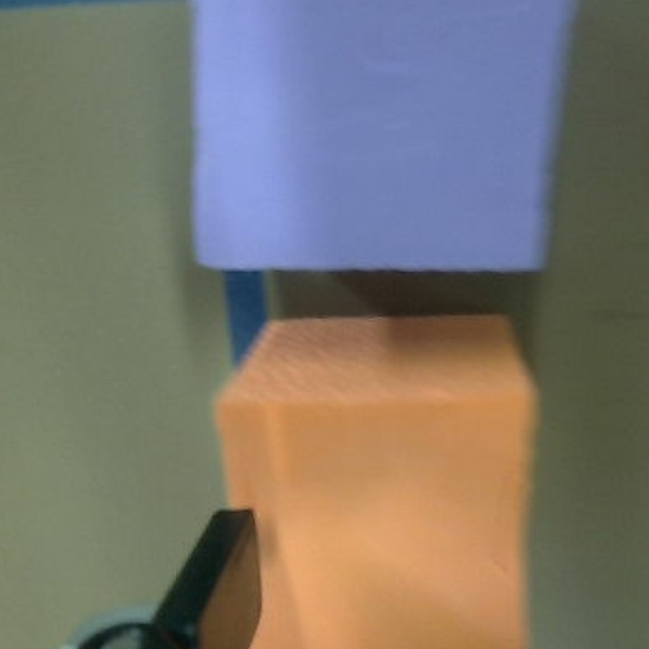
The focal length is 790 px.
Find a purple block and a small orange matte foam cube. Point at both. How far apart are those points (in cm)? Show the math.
Purple block: at (379, 74), depth: about 11.8 cm
Small orange matte foam cube: at (376, 431), depth: about 15.1 cm
Gap in the image plane: about 5.8 cm
Depth gap = 15.1 - 11.8 = 3.3 cm
Total distance = sqrt(gap in the image plane^2 + depth gap^2) = sqrt(5.8^2 + 3.3^2) = 6.7 cm
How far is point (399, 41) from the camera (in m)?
0.116
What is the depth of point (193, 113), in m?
0.180
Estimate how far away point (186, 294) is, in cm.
19.2
